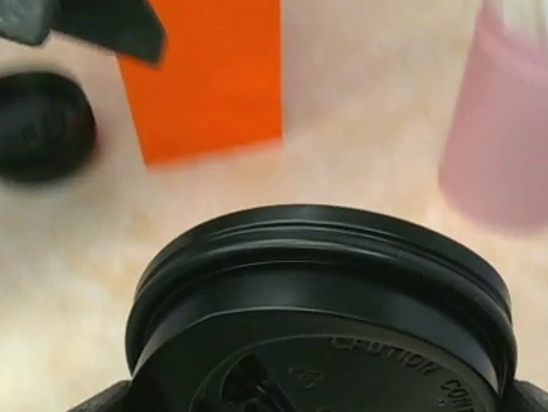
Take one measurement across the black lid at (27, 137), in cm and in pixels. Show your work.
True size ≈ 8.0 cm
Endpoints: (10, 75), (40, 180)
Apparent size = √((40 - 10)² + (180 - 75)²) = 109 px
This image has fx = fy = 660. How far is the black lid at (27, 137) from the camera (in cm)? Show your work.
Distance from the camera = focal length · true size / apparent size = 660 · 8.0 / 109 = 48.4 cm
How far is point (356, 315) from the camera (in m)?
0.12
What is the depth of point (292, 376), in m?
0.13
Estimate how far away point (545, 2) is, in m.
0.36
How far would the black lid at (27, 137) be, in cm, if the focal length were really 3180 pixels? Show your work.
Distance from the camera = focal length · true size / apparent size = 3180 · 8.0 / 109 = 233.4 cm
